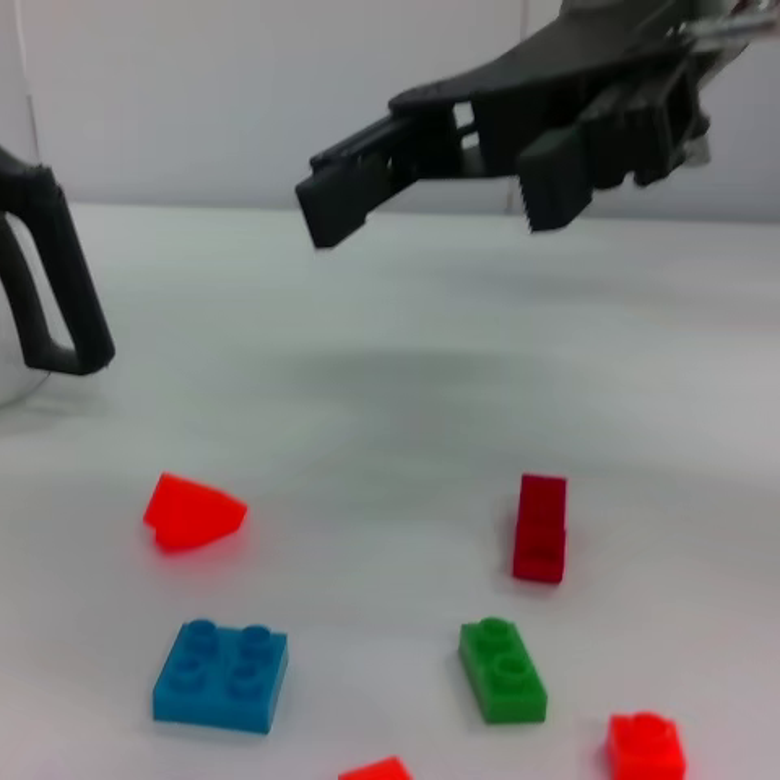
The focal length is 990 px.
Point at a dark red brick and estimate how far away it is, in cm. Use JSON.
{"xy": [540, 525], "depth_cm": 33.2}
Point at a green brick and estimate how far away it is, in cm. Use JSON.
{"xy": [502, 668], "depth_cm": 26.8}
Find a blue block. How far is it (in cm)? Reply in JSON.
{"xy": [221, 675], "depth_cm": 26.9}
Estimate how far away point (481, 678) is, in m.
0.267
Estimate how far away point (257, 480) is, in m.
0.390
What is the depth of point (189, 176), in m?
0.831
